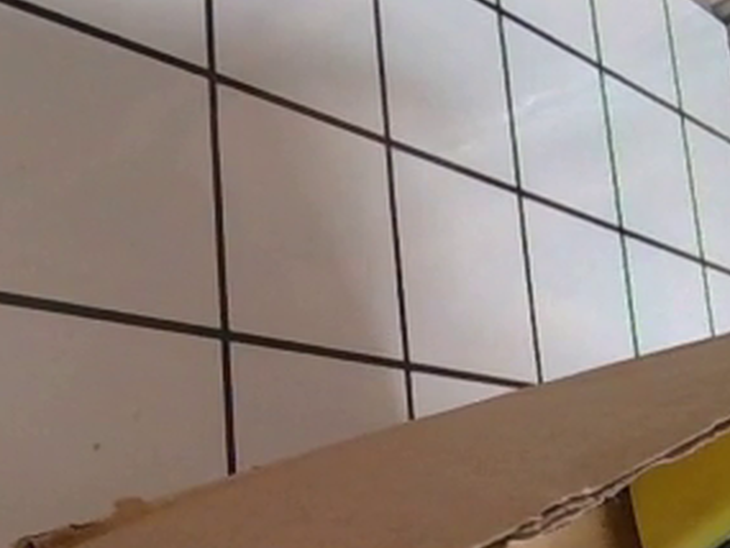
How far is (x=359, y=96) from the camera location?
0.452 meters

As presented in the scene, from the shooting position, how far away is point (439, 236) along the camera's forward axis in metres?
0.470

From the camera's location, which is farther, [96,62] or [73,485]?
[96,62]

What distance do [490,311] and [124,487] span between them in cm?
22.7

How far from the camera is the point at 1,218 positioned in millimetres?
299

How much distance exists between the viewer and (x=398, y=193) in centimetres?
45.5

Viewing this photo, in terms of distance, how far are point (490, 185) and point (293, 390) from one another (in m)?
0.182

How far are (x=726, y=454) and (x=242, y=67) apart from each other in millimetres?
261

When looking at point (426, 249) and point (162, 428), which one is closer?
point (162, 428)

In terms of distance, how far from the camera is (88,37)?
34.5cm

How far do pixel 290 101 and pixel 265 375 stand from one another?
0.117 metres

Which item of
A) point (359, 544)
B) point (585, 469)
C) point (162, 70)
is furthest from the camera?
point (162, 70)

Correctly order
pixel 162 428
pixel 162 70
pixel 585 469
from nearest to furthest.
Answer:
pixel 585 469, pixel 162 428, pixel 162 70

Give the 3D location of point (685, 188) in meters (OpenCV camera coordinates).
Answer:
(0.197, -0.051, 0.685)

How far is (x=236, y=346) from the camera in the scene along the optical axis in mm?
359

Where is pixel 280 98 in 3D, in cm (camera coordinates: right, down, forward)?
(-3.4, -6.9, 41.2)

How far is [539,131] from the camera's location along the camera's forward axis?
0.561m

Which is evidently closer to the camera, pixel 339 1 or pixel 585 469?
pixel 585 469

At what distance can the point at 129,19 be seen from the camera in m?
0.362

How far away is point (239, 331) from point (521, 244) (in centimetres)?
20.2

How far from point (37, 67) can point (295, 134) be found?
119 millimetres

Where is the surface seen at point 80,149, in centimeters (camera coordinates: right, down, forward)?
(-9.3, -4.1, 32.9)

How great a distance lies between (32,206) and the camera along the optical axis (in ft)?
1.014
